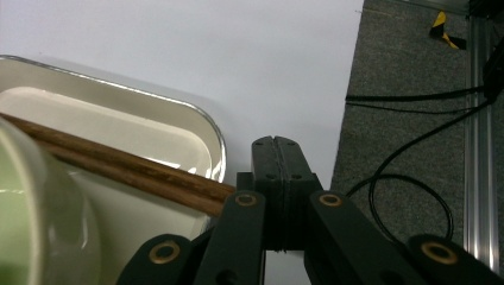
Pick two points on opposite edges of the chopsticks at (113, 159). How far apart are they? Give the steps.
Actual size ≈ 1.5 cm
Edge pixels: (108, 178), (117, 149)
Size in pixels = √((117 − 108)² + (178 − 149)²) = 30 px
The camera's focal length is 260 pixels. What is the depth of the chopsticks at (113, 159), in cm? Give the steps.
Distance = focal length × actual size ÷ size in pixels = 260 × 1.5 ÷ 30 = 13.0 cm
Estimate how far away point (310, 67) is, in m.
0.155
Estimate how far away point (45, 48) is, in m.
0.155
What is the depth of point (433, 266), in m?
0.048
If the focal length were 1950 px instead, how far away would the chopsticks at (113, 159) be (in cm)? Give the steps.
Distance = focal length × actual size ÷ size in pixels = 1950 × 1.5 ÷ 30 = 97.5 cm
